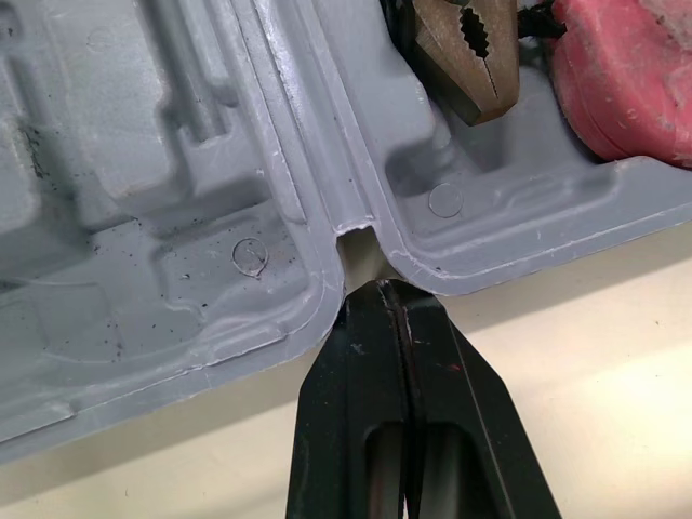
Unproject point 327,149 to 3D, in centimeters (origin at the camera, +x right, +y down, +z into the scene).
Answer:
(-0.4, -2.1, 8.2)

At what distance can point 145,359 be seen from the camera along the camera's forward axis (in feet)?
0.30

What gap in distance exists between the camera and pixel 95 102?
84 mm

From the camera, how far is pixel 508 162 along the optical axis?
0.318ft

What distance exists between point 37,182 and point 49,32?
3.0cm

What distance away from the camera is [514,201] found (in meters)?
0.10

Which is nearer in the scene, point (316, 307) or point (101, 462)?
point (316, 307)

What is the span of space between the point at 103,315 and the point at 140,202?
0.091 feet

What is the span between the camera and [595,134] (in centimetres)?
9.3

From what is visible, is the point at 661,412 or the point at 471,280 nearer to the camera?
the point at 471,280

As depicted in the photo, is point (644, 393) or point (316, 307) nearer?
point (316, 307)

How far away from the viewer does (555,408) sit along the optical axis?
0.10m

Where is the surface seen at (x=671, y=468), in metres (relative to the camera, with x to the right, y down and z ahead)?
(0.078, 0.051, 0.102)

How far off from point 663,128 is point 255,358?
0.307 ft

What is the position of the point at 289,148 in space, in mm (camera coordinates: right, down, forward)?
(-11, -21, 81)

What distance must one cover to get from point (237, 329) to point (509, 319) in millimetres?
63

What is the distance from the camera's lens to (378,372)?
6.5 centimetres

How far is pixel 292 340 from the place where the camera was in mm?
79

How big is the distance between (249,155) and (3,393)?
71 mm

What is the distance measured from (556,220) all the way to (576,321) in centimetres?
3.1

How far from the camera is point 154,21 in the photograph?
8.6 cm
